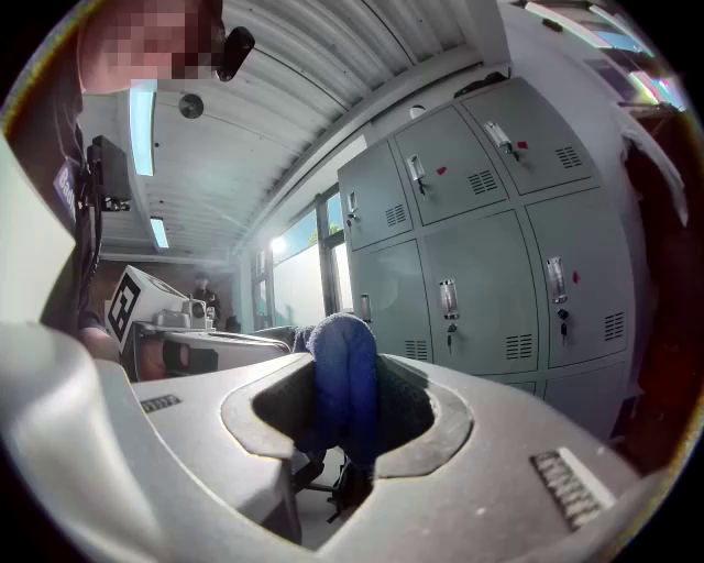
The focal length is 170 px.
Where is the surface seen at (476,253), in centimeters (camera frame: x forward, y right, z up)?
(37.7, 33.3, 6.6)

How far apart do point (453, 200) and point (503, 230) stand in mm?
163

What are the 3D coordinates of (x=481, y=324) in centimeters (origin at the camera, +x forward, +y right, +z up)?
(36.2, 34.0, -12.3)

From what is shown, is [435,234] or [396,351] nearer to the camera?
[435,234]

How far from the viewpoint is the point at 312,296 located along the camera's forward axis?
2.114 meters

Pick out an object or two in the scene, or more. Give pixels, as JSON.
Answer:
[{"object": "ribbed metal ceiling", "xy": [330, 99]}]

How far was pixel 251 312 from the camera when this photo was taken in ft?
11.269

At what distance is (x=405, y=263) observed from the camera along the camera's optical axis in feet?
1.700

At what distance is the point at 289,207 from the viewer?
7.234 ft

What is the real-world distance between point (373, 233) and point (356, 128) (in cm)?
133.9

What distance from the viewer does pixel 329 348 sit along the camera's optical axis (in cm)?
8.8

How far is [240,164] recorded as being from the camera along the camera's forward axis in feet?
5.011

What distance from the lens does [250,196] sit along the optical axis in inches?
84.99

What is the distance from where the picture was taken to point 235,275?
3393 millimetres

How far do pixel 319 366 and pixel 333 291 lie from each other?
1722 mm

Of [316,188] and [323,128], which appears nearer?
[323,128]

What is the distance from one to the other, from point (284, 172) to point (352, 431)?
8.079ft

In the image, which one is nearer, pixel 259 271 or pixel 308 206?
pixel 308 206
